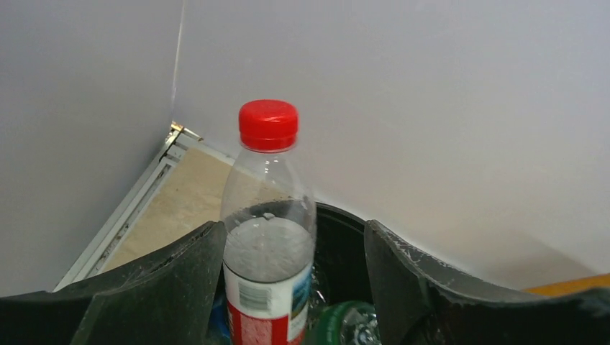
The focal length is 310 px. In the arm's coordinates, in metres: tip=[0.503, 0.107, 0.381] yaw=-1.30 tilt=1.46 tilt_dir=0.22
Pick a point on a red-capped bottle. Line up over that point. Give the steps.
Red-capped bottle: pixel (267, 208)
Going straight down, the gripper lands at: (271, 249)
Offset right in the picture ~ -0.007 m
Offset up in the picture ~ 0.020 m
Picture right, in the arm's axes = (cos(yaw), sin(yaw)) = (cos(-1.30), sin(-1.30)) = (0.267, -0.964)
Picture up, in the arm's axes = (-sin(yaw), cos(yaw)) = (0.964, 0.267)
Move = offset right * picture right + offset up * picture up = -0.007 * (0.267, -0.964) + 0.020 * (0.964, 0.267) = (0.017, 0.012) m
Goal = tip + move = (0.503, 0.107) + (0.017, 0.012) = (0.520, 0.119) m
Distance to move = sqrt(0.017**2 + 0.012**2) = 0.021 m
Lined up already (within 0.02 m)? 0.021 >= 0.02, so no
